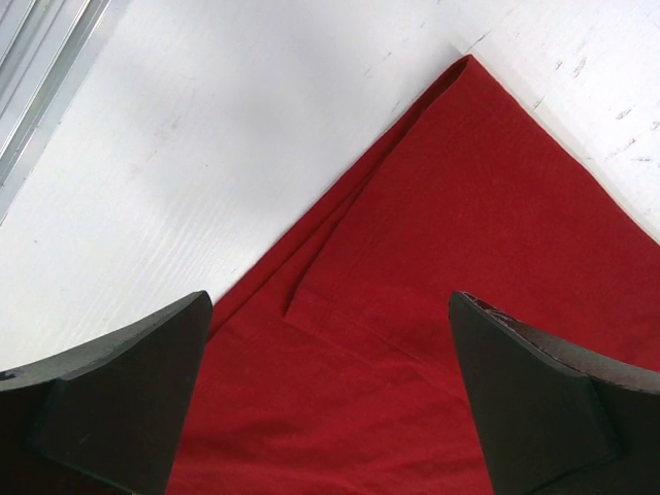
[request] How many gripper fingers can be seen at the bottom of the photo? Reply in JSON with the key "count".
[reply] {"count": 2}
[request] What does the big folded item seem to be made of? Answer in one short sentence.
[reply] It seems to be made of soft woven fabric.
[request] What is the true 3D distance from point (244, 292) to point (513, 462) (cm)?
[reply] Just about 17.0 centimetres.
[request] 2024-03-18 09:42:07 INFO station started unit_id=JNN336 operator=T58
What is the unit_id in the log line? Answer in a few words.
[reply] JNN336
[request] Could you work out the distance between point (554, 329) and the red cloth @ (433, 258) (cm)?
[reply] roughly 9.0 centimetres
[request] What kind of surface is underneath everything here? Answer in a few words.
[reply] A scuffed white surface
